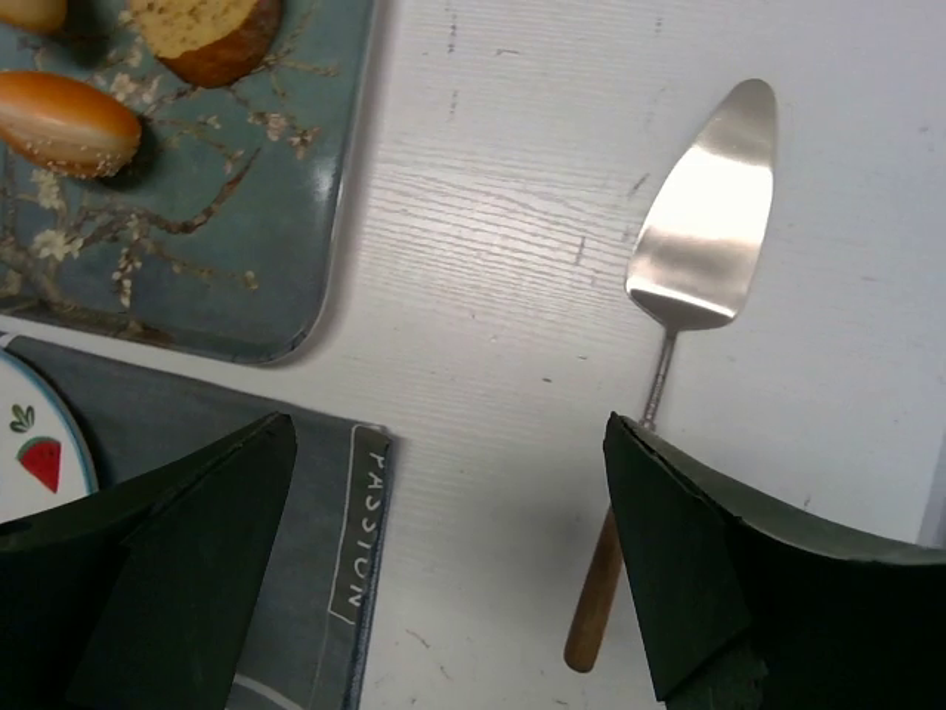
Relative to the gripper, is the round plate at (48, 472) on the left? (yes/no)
yes

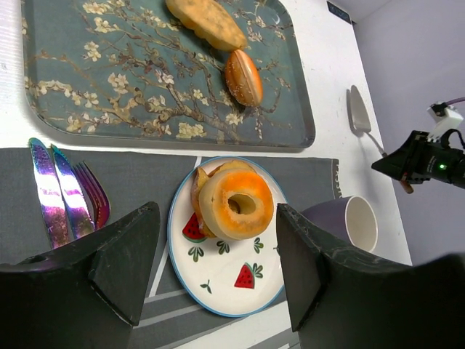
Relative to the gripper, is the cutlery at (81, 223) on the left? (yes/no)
yes

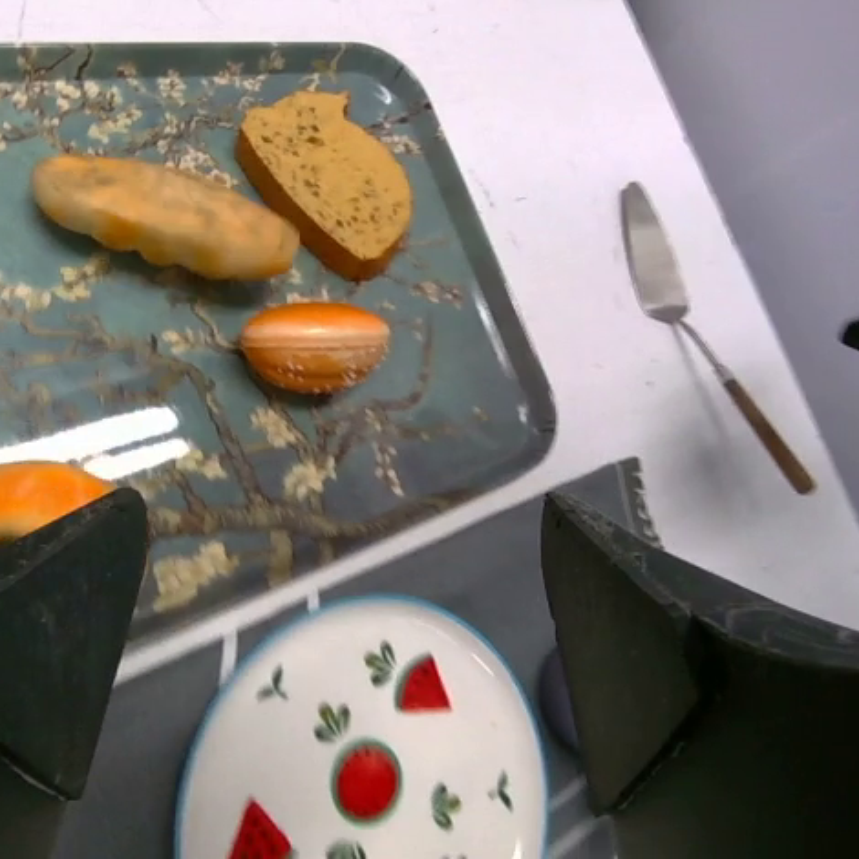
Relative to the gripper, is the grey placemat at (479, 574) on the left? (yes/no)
no

